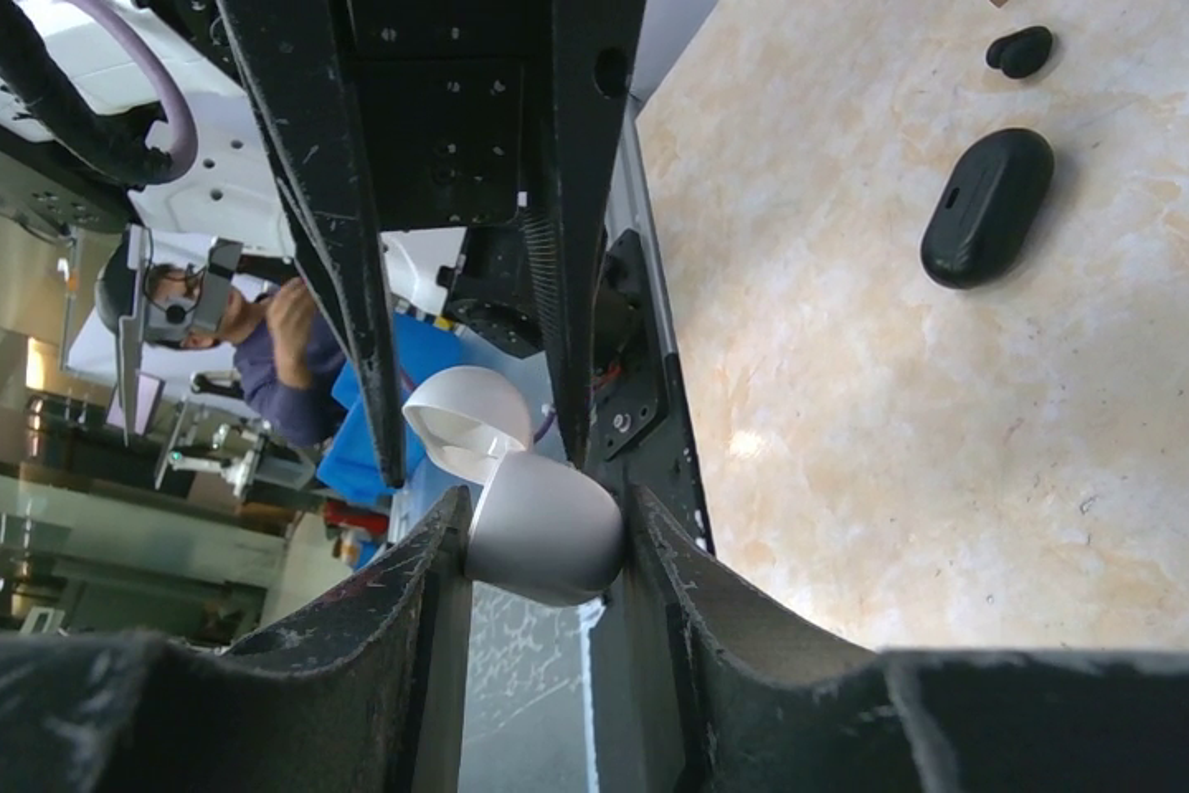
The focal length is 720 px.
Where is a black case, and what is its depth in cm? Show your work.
Position in the image: (990, 207)
Endpoints: (950, 288), (1025, 129)
Span in the image = √((1025 - 950)² + (288 - 129)²) = 176 px
Physical span ≈ 6.6 cm
Depth = focal length × physical span / span in the image = 720 × 6.6 / 176 = 27.0 cm
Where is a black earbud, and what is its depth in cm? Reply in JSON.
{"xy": [1021, 50], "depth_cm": 30.3}
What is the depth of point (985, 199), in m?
0.282
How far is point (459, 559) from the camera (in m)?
0.115
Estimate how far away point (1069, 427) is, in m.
0.250
